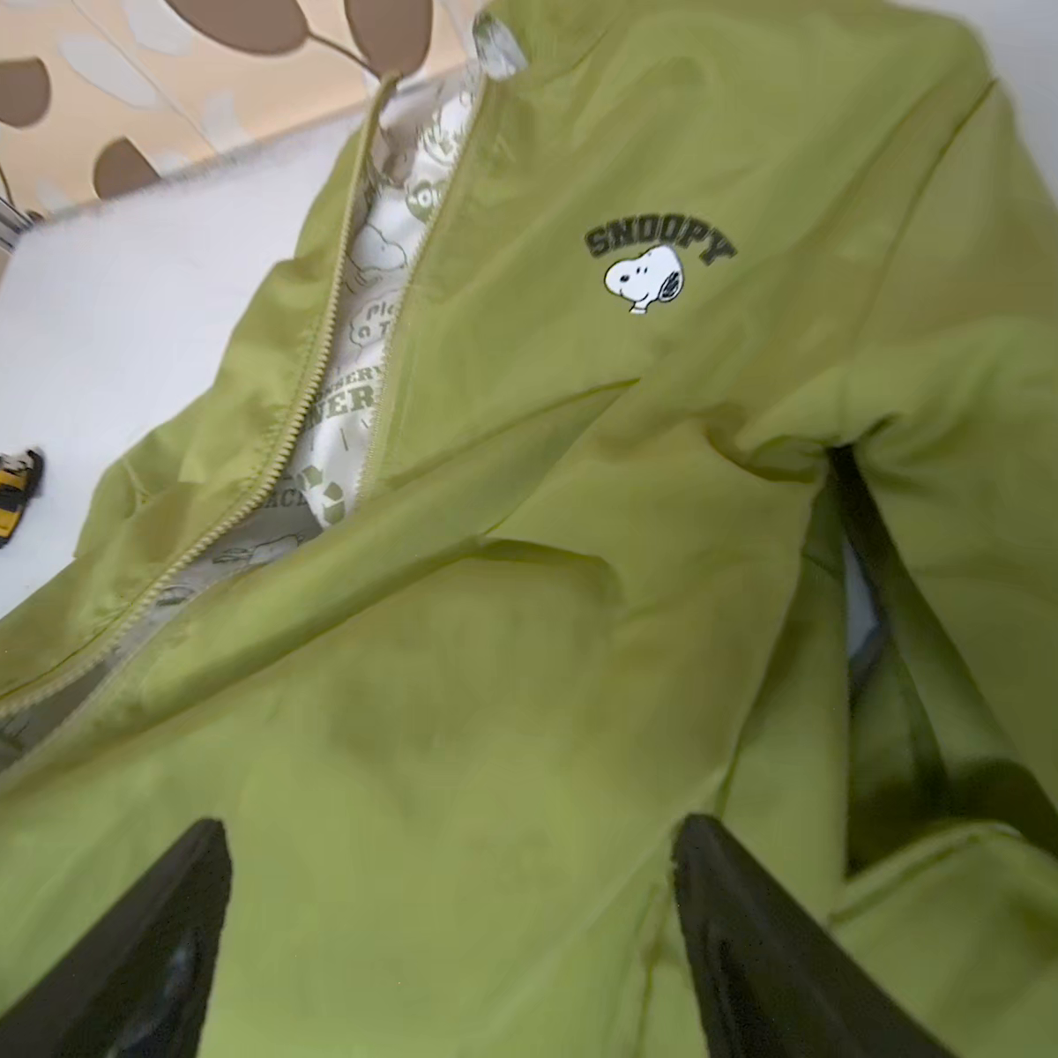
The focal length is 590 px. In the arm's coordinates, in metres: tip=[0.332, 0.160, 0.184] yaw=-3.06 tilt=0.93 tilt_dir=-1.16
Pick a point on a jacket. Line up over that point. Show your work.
Jacket: at (733, 339)
Where the gripper would land: (617, 808)
Gap right in the picture ~ 0.070 m
Gap up in the picture ~ 0.155 m
Picture right, in the arm's axes = (cos(yaw), sin(yaw)) = (cos(-3.06), sin(-3.06)) = (-0.997, -0.082)
Picture up, in the arm's axes = (-sin(yaw), cos(yaw)) = (0.082, -0.997)
Move = gap right * picture right + gap up * picture up = 0.070 * (-0.997, -0.082) + 0.155 * (0.082, -0.997) = (-0.057, -0.160) m
Target = tip + move = (0.332, 0.160) + (-0.057, -0.160) = (0.275, 0.000) m
Length of the move = sqrt((-0.057)**2 + (-0.160)**2) = 0.170 m
Lined up already (within 0.02 m)? 0.170 >= 0.02, so no
